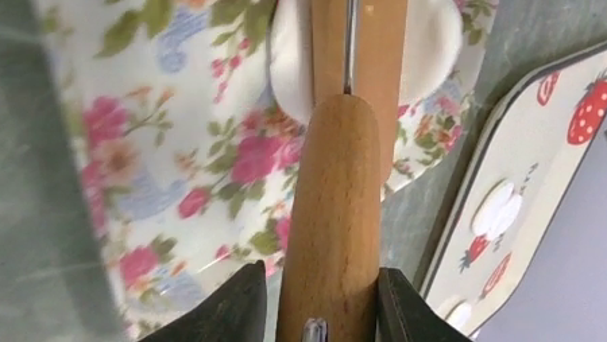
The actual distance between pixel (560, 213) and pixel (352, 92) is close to 57.1 cm.
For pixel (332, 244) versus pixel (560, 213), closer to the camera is pixel (332, 244).
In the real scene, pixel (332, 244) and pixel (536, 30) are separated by 30.7 cm, point to point.
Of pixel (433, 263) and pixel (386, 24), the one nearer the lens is pixel (386, 24).
